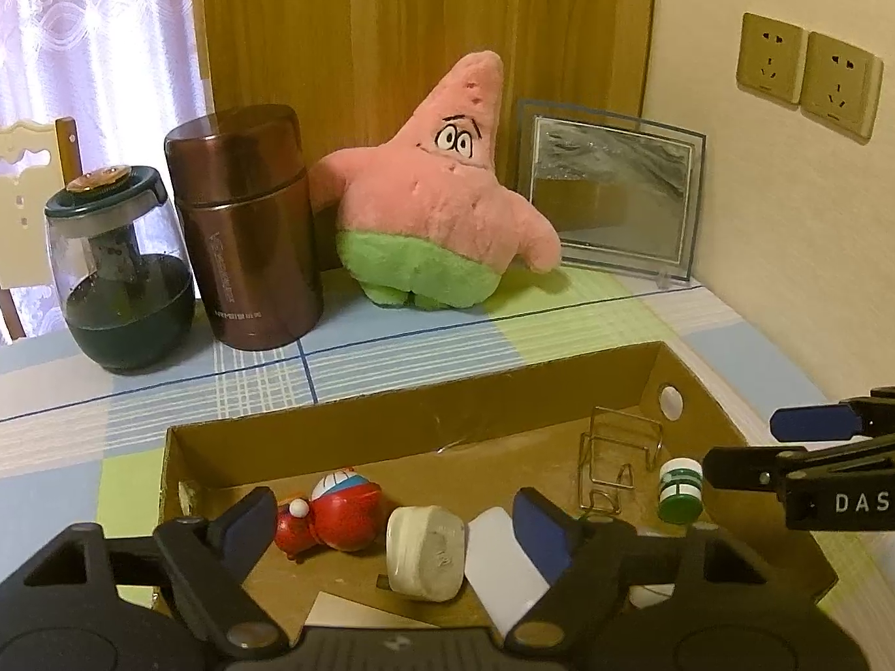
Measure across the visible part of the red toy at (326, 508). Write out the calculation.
True size ≈ 3.7 cm
Endpoints: (323, 478), (332, 548)
Size in the image = √((332 − 323)² + (548 − 478)²) = 71 px
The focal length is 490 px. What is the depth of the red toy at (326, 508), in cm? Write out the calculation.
Depth = focal length × true size / size in the image = 490 × 3.7 / 71 = 25.5 cm
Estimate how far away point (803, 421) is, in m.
0.178
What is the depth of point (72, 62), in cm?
80.0
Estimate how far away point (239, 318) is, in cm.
38.9
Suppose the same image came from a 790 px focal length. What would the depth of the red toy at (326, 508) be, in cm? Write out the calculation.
Depth = focal length × true size / size in the image = 790 × 3.7 / 71 = 41.2 cm
